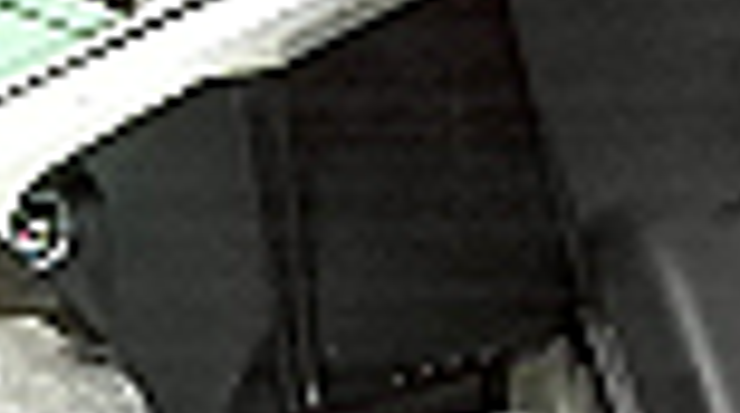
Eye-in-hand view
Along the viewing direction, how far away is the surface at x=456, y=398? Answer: 36.4 cm
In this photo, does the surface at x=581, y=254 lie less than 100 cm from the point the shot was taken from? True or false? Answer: True
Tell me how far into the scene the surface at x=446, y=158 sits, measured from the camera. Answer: 49.3 cm
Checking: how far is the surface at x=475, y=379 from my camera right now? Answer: 37.0 cm
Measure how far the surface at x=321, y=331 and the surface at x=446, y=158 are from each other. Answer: 13.0 cm
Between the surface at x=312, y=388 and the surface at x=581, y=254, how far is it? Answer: 18.4 cm
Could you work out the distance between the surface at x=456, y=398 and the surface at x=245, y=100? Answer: 29.6 cm
